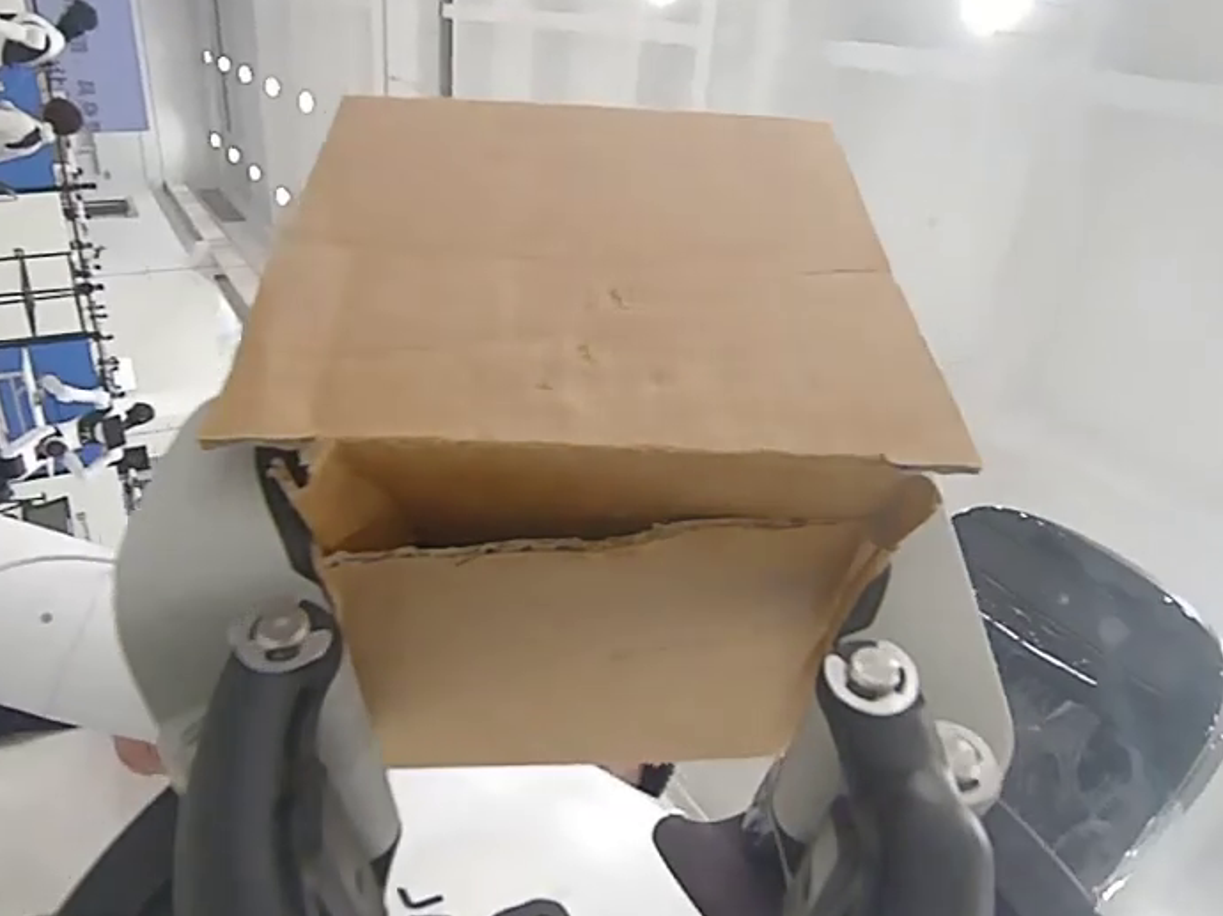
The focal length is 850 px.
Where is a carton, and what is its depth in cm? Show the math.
Location: (573, 353)
Edge pixels: (199, 433), (968, 433)
Size in the image = 968 − 199 = 769 px
Actual size ≈ 8.7 cm
Distance = focal length × actual size ÷ size in the image = 850 × 8.7 ÷ 769 = 9.6 cm
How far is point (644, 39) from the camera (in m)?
6.045
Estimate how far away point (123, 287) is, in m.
7.135
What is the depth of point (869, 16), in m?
5.259
